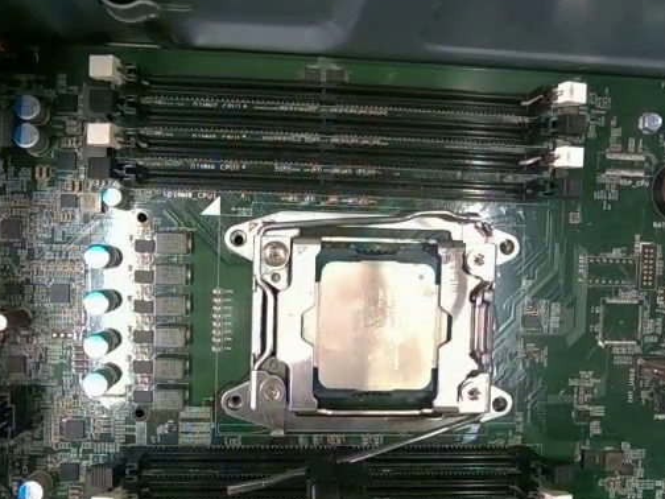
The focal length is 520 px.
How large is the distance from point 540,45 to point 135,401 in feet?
0.597

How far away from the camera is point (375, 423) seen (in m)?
0.182

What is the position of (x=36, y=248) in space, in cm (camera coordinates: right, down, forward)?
(-10.0, 0.0, 17.1)

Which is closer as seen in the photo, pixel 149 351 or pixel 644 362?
pixel 149 351

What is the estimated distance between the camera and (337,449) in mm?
180

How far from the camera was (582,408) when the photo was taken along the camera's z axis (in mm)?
195

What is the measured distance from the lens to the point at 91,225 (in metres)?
0.173

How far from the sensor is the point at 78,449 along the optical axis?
0.561ft

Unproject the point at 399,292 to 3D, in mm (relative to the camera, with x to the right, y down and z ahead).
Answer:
(22, 15, 178)

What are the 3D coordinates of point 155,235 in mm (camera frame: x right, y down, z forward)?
(-61, -5, 175)

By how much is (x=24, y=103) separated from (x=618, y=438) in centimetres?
24.0

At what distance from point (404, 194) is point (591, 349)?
0.299 ft

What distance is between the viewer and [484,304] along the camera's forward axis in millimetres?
185

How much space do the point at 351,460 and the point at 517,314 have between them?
0.261 feet

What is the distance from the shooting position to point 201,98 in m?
0.178

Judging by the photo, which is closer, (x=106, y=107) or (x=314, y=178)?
(x=106, y=107)

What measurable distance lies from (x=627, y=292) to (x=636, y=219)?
0.027 m

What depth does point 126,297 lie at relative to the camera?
174 millimetres

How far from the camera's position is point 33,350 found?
17.0 centimetres

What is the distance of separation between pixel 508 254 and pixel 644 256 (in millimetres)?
53
